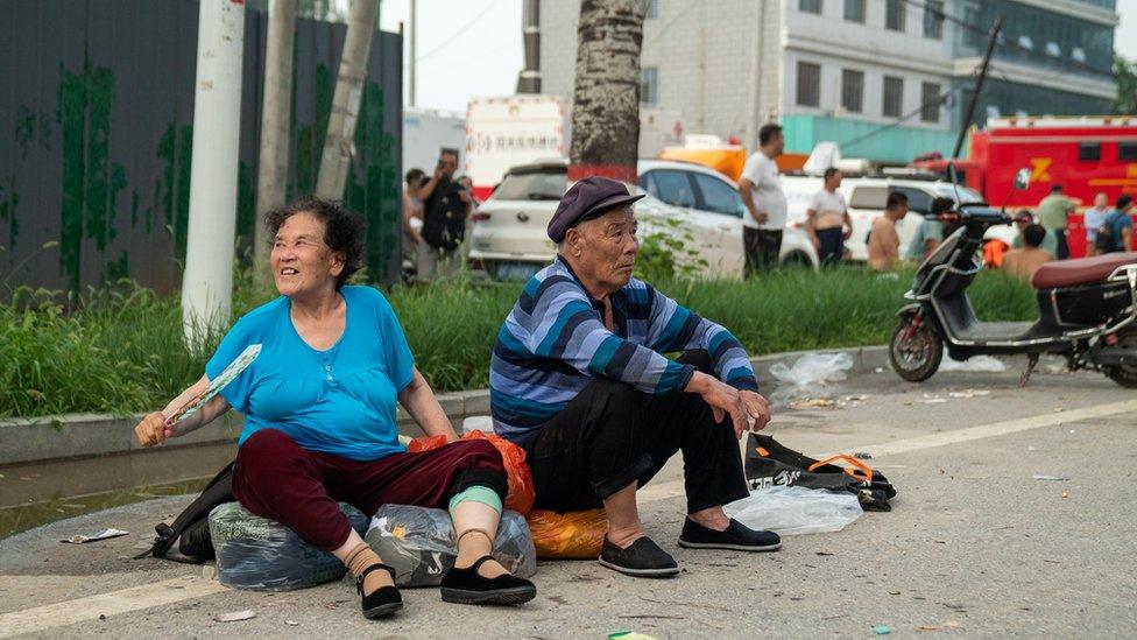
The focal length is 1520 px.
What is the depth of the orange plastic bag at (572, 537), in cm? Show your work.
Edges: (530, 534), (606, 532)
Real size ≈ 25.6 cm
Apparent size = sqrt((606 - 530)^2 + (534 - 532)^2) = 76 px
Distance from the camera = focal length * real size / apparent size = 1520 * 25.6 / 76 = 512.0 cm
